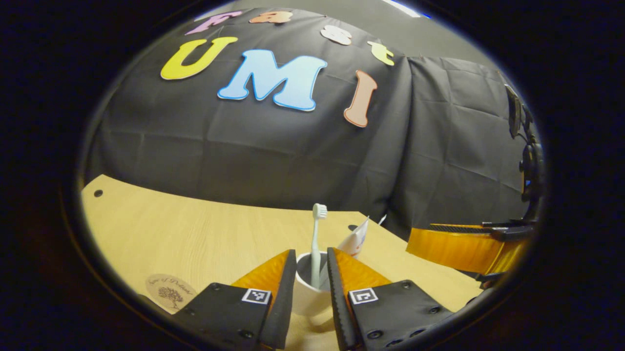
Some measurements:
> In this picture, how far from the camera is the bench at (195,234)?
26.6 cm
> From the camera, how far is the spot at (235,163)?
53.0 cm
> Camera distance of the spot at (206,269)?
18.8 cm
